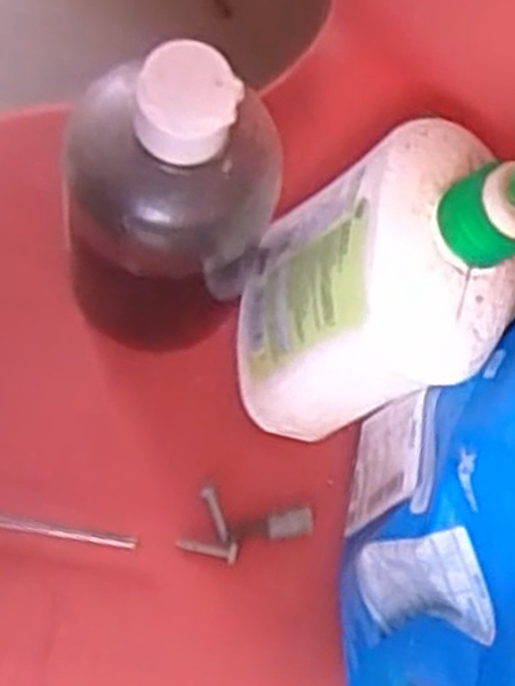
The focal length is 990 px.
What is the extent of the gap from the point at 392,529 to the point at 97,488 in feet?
0.45

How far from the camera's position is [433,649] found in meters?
0.33

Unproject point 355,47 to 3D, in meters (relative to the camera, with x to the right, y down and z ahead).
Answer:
(0.040, -0.121, 0.407)

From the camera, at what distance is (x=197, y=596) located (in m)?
0.39

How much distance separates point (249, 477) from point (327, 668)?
83mm

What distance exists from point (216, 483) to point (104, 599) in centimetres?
6.4

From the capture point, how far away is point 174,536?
40.4cm

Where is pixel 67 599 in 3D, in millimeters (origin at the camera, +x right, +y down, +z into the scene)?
(-74, 101, 391)

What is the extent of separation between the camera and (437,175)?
327mm

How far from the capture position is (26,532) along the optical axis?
397mm

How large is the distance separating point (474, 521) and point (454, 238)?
0.09 metres

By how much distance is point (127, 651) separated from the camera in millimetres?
383

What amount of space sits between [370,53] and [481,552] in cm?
20.6

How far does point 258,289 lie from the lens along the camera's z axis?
16.00 inches

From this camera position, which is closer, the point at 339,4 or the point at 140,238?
the point at 140,238

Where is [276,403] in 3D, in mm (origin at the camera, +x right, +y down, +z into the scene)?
(8, 24, 398)

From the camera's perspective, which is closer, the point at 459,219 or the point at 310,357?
the point at 459,219

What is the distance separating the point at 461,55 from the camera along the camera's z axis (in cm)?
36.1

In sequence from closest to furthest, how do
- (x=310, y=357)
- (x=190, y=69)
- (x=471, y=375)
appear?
(x=190, y=69)
(x=471, y=375)
(x=310, y=357)

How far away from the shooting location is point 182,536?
1.328 ft

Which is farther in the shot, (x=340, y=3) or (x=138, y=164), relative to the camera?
(x=340, y=3)

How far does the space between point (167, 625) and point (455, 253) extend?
185 millimetres

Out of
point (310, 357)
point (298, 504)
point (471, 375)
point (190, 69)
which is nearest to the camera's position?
point (190, 69)
